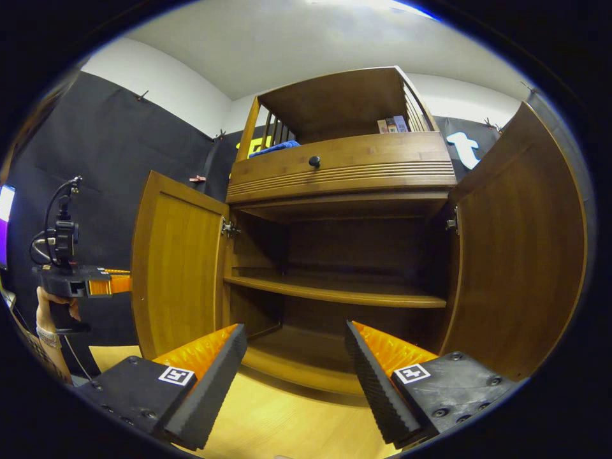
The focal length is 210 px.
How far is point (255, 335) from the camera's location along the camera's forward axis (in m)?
0.606

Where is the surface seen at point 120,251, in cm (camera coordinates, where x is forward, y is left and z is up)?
(63.3, 84.0, -10.7)

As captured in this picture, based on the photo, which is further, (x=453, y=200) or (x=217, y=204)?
(x=217, y=204)

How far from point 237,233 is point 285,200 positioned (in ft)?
0.666

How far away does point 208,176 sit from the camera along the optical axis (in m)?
1.126

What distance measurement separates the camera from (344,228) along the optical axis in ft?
2.478

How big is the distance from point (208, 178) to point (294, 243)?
762 mm

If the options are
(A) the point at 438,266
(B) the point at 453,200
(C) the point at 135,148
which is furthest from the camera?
(C) the point at 135,148

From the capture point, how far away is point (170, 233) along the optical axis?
369 millimetres

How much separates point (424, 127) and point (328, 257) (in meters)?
0.606

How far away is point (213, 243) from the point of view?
484 mm

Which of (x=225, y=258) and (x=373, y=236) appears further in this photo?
(x=373, y=236)

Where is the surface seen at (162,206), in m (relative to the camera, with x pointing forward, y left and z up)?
(0.349, 0.300, 0.056)

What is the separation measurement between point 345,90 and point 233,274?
853 mm

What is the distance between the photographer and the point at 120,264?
2.046 feet

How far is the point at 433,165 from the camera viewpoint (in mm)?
320

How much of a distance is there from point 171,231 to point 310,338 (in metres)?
0.640

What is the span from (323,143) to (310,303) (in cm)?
62.9

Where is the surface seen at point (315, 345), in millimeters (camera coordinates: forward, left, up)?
(620, -42, -467)

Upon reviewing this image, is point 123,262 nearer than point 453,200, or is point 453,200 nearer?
point 453,200

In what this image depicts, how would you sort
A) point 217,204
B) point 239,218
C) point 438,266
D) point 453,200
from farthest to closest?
point 239,218 → point 217,204 → point 438,266 → point 453,200

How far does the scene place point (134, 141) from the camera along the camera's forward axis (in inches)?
26.49

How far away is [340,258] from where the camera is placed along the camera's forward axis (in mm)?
730
